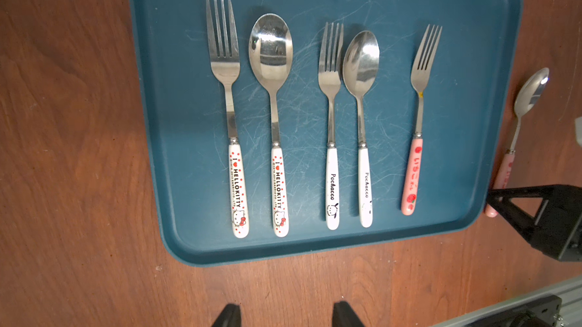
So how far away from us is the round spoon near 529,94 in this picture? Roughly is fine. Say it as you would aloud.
Eleven inches.
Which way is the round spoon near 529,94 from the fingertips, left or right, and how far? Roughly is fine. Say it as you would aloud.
Right: twelve inches.
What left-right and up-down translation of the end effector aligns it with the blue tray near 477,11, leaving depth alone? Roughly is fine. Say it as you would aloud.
Right: eight inches, up: five inches.
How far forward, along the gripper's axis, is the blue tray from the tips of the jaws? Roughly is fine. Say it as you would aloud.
Nine inches.
